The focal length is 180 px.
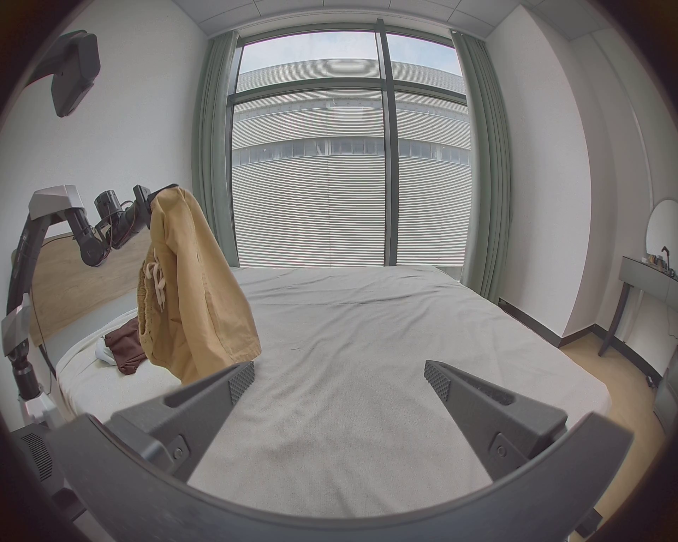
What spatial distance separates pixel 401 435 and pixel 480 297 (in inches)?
34.37

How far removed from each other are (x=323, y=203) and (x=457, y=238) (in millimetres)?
1223

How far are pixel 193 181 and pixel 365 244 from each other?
65.97 inches

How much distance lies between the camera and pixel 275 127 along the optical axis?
1312 mm

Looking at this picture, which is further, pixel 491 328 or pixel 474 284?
pixel 474 284

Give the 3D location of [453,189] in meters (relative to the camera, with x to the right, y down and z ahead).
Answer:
(0.997, -0.708, 1.342)

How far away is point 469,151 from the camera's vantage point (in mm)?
1238

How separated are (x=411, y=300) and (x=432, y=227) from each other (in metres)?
0.904

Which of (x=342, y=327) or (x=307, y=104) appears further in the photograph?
(x=307, y=104)

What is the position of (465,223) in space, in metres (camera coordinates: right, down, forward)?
(1.139, -0.430, 1.407)

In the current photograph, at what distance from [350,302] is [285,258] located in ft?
3.178

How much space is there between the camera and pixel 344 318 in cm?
71.6

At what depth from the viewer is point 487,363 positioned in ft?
1.299

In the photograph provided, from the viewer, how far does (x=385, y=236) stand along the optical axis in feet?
5.115

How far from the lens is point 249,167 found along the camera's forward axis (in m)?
1.409

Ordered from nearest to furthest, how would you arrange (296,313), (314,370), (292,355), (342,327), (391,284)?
(314,370) → (292,355) → (342,327) → (296,313) → (391,284)

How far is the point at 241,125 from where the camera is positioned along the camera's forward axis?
4.259 ft

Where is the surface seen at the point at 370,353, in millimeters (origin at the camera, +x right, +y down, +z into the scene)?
(93, 242, 506)

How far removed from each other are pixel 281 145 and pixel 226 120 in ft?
2.081

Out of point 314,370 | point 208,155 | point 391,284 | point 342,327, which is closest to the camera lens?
point 314,370

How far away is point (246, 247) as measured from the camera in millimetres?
1583

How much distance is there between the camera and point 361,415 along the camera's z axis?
0.317 metres

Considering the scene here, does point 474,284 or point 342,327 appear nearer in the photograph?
point 342,327
